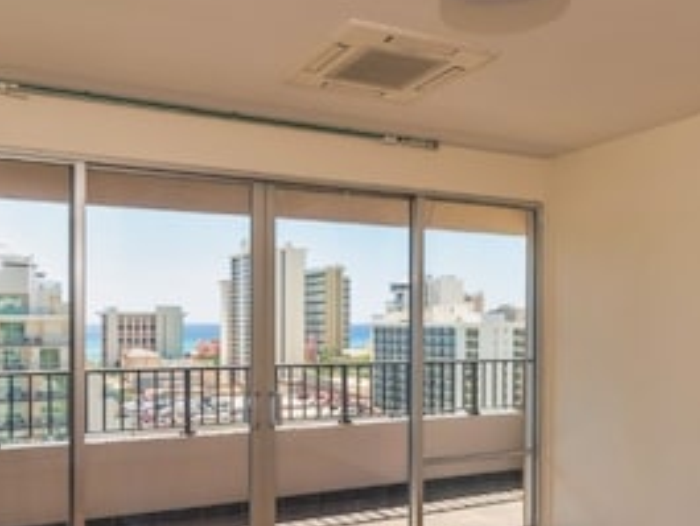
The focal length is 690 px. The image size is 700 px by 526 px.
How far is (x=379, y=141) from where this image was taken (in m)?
4.03

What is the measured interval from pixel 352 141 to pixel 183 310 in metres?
1.33

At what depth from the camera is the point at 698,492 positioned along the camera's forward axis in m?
3.55

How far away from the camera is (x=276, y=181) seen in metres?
3.77

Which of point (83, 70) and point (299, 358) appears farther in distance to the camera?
point (299, 358)

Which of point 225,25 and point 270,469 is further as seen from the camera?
point 270,469

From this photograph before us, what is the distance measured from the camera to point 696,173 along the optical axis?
3692 millimetres

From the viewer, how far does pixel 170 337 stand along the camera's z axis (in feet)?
11.6

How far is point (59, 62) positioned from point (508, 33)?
1.82m

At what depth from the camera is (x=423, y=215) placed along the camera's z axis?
13.9 feet

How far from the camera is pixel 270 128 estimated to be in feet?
12.2

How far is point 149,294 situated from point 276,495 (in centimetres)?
130

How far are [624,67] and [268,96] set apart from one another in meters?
1.60

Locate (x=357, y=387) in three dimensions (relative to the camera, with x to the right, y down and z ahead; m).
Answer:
(0.04, 0.74, 4.05)

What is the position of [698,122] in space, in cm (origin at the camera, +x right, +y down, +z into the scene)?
(180, -71, 368)

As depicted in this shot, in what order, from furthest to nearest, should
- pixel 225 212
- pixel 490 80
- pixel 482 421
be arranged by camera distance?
pixel 482 421 > pixel 225 212 > pixel 490 80

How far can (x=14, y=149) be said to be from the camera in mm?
3158

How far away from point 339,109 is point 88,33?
1334 mm

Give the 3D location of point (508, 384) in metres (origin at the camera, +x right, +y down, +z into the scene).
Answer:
(1.05, 0.82, 4.59)

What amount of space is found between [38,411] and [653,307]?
3.28 metres

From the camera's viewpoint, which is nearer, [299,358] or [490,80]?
[490,80]

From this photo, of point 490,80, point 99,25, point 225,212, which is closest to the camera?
point 99,25

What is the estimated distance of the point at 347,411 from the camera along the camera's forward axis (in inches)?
158
